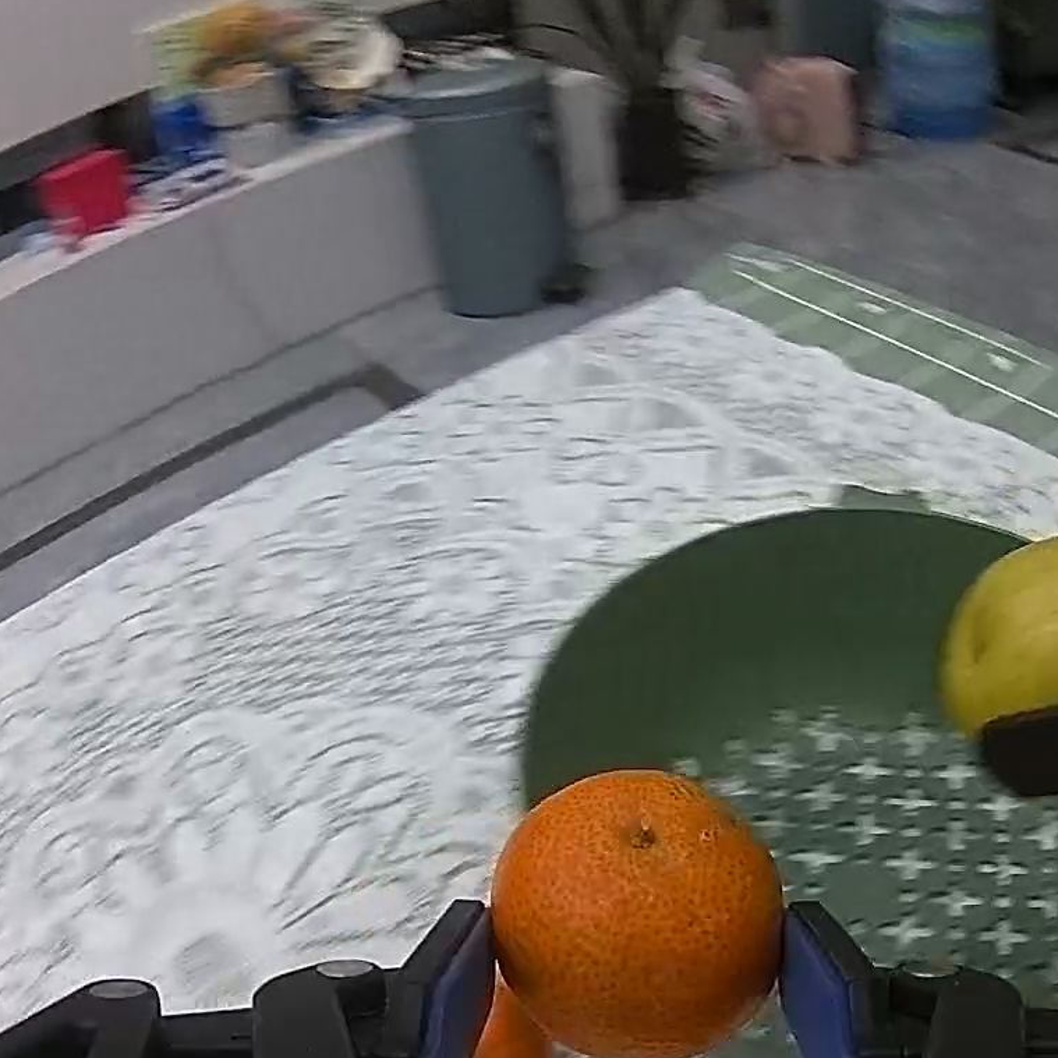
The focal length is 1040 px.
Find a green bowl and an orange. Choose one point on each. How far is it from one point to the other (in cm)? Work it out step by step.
Green bowl: at (768, 657), depth ≈ 36.2 cm
Orange: at (637, 902), depth ≈ 13.4 cm
Difference in the image plane ≈ 5.7 cm
Depth difference = 36.2 - 13.4 = 22.8 cm
Total distance = √(difference in the image plane² + depth difference²) = √(5.7² + 22.8²) = 23.5 cm
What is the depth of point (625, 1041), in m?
0.136
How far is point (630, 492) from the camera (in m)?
0.504
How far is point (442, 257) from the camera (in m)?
1.612
